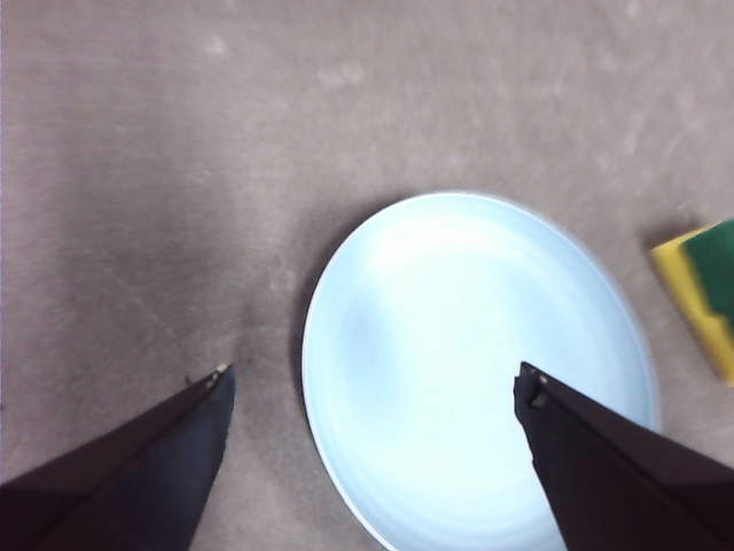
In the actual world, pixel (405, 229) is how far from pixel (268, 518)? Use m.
0.164
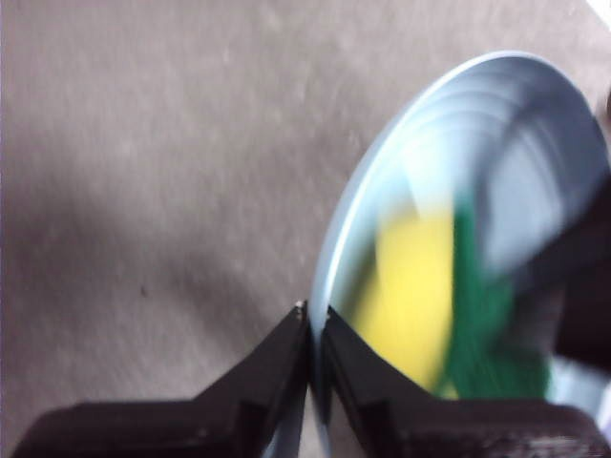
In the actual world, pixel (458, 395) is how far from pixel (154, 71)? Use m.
0.328
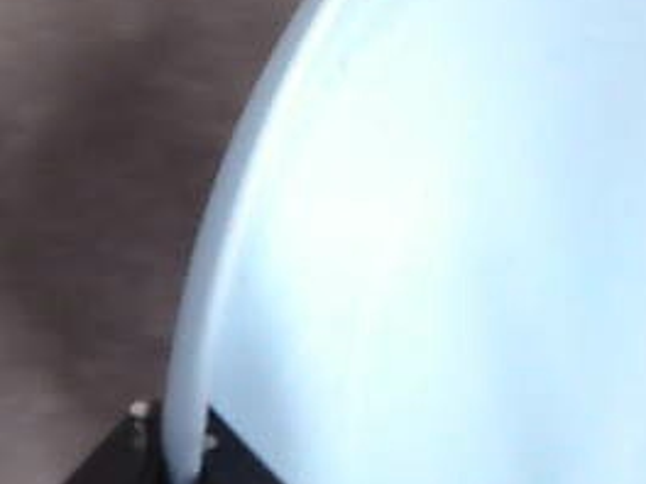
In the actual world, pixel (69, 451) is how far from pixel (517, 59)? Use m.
0.158
